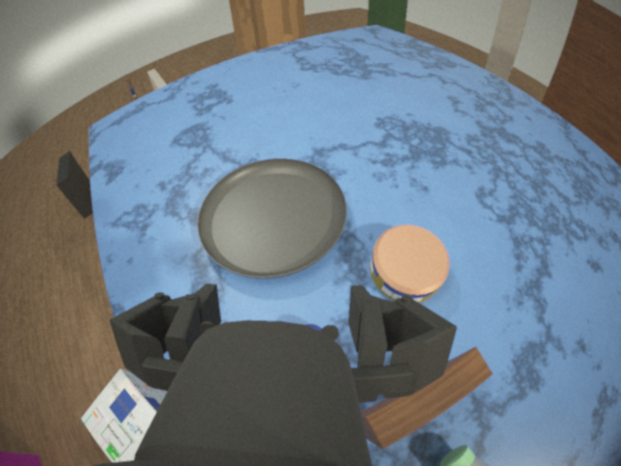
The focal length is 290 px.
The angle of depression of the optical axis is 55°.
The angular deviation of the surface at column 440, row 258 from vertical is 90°.
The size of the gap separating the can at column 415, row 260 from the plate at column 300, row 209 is 40 mm.
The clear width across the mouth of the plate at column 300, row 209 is 184 mm.
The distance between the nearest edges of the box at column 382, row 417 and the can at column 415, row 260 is 70 mm.
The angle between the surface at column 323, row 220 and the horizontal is 0°.
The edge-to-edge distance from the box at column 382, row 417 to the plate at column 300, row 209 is 154 mm.
